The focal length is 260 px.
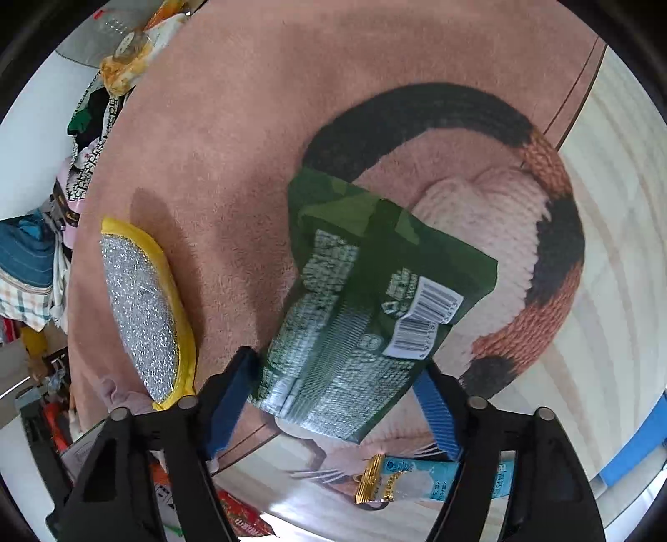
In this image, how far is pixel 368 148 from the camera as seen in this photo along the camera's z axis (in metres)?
0.104

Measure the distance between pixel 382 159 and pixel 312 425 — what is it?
12.7 cm

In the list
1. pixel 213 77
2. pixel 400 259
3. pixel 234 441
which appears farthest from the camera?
pixel 234 441

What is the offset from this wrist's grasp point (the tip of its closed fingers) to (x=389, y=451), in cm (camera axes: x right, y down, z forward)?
(3.7, 7.5, 1.1)

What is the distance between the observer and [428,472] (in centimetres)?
12.6

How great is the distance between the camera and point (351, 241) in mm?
80

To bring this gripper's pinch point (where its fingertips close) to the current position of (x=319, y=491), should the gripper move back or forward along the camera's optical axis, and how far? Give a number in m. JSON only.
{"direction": "forward", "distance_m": 0.035}

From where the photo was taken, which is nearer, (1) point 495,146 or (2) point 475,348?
(1) point 495,146

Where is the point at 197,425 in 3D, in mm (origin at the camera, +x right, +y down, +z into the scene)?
(-41, 44, 62)

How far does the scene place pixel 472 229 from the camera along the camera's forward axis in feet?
0.343

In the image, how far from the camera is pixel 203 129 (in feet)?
0.364

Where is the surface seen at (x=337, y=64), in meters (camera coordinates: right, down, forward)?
(0.003, -0.109, 0.094)

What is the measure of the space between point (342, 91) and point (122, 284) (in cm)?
15.0

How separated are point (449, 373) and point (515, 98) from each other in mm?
156

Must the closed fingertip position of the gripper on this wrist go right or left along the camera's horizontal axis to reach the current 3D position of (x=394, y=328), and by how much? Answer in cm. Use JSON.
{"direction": "right", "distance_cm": 2.1}

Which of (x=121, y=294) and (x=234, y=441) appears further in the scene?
(x=234, y=441)

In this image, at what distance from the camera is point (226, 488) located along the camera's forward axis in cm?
18.8

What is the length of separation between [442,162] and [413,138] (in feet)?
0.057

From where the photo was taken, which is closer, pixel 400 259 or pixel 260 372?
pixel 400 259

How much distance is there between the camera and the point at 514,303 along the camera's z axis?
109 mm

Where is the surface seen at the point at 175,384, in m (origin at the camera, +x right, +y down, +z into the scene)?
(-0.088, 0.058, 0.117)

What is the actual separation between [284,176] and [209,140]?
0.051 metres

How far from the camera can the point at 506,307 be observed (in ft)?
0.360

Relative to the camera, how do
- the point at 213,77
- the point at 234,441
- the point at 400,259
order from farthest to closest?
the point at 234,441, the point at 213,77, the point at 400,259

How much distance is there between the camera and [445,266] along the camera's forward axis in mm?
80

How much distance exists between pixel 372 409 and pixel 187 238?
0.129m

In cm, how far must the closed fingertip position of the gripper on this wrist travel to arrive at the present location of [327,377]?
3.5
